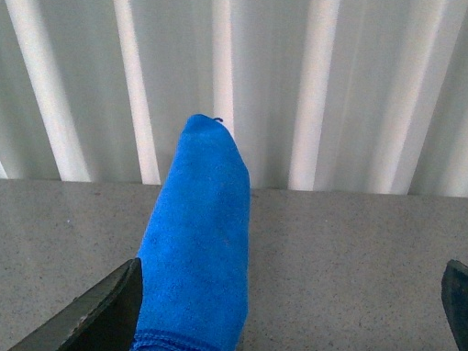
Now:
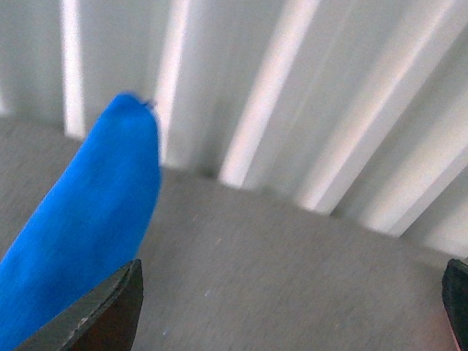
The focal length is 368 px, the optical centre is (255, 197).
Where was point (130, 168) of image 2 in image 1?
[221, 164]
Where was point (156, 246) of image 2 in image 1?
[254, 251]
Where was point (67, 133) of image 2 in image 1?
[145, 183]
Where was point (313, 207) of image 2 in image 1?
[389, 189]
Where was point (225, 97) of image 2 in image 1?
[278, 106]
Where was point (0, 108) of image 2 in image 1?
[86, 177]
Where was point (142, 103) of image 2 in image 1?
[213, 118]
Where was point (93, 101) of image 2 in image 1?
[162, 145]
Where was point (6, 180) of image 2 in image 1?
[107, 228]
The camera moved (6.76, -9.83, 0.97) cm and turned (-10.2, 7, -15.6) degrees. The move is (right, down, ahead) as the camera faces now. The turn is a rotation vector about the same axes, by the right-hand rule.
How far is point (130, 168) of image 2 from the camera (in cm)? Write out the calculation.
In image 1: (221, 164)
Lens distortion: small
Without the rotation = (221, 164) rotated by (10.2, -7, 15.6) degrees = (193, 81)
Disparity in y = 81 − 168 = -87 px
Pixels from centre = 81 − 197 = -116 px
Depth = (focal length × move down − pixels from centre × move ahead) ÷ disparity = (368 × (-9.83) − (-116) × 0.97) ÷ (-87) = (-3617.44 − (-112.52)) ÷ (-87) = -3504.92 ÷ (-87) = 40.3 cm
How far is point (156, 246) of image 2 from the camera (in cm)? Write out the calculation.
In image 1: (254, 251)
Lens distortion: small
Without the rotation = (254, 251) rotated by (10.2, -7, 15.6) degrees = (204, 178)
Disparity in y = 178 − 246 = -68 px
Pixels from centre = 178 − 197 = -19 px
Depth = (focal length × move down − pixels from centre × move ahead) ÷ disparity = (368 × (-9.83) − (-19) × 0.97) ÷ (-68) = (-3617.44 − (-18.43)) ÷ (-68) = -3599.01 ÷ (-68) = 52.9 cm
